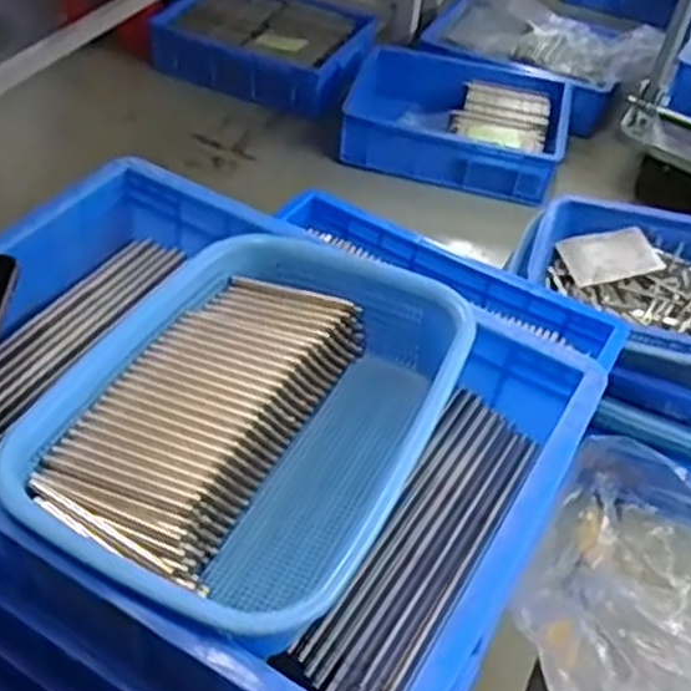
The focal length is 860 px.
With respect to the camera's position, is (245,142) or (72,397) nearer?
(72,397)

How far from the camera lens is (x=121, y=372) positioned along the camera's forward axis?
0.533m

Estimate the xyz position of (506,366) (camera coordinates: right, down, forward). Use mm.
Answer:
(109, 15, 587)

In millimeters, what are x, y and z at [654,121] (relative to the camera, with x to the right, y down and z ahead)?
(541, -393, 1539)

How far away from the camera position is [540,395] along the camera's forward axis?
0.588m

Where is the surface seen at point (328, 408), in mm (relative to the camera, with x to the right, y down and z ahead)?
(-12, 44, 588)

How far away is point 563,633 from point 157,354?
59.2 centimetres

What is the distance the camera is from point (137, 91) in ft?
5.379

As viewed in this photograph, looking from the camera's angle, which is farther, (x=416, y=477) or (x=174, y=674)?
(x=416, y=477)

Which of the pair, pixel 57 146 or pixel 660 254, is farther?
pixel 57 146

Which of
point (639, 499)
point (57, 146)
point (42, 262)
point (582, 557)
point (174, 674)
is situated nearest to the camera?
point (174, 674)

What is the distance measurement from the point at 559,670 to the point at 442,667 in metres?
0.520

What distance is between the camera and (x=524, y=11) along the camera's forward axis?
1856 millimetres

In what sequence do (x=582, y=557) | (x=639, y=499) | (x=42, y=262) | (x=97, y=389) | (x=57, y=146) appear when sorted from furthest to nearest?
(x=57, y=146)
(x=639, y=499)
(x=582, y=557)
(x=42, y=262)
(x=97, y=389)

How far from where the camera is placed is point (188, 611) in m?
0.401

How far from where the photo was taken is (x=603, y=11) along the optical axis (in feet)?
7.124

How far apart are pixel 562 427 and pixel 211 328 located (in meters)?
0.242

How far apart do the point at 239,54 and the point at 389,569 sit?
1391 mm

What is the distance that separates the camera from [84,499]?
46.4cm

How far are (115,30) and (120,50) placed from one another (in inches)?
2.06

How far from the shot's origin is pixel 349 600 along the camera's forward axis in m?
0.488

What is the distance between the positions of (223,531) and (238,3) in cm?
164.8

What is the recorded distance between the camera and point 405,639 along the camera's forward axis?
0.485 metres
